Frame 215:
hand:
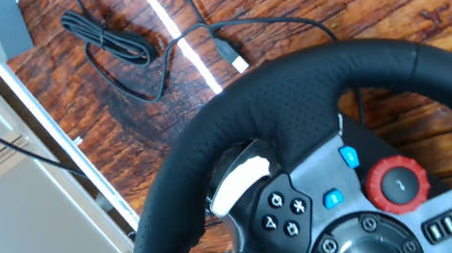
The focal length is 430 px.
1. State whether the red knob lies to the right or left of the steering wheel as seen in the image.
Right
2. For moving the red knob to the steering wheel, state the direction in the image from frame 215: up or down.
Up
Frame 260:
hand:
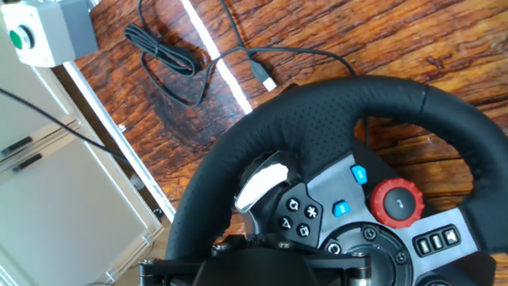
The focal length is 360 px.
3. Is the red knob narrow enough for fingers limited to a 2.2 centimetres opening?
No
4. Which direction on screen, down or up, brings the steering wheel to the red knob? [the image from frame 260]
Down
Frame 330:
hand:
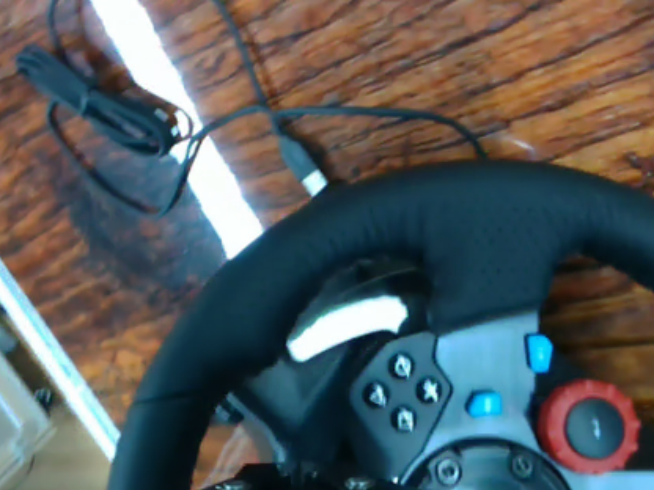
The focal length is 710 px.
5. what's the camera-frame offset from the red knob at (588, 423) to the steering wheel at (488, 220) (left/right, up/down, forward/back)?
Left 3.9 centimetres, up 7.3 centimetres, back 0.8 centimetres
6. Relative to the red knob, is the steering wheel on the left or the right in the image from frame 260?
Left
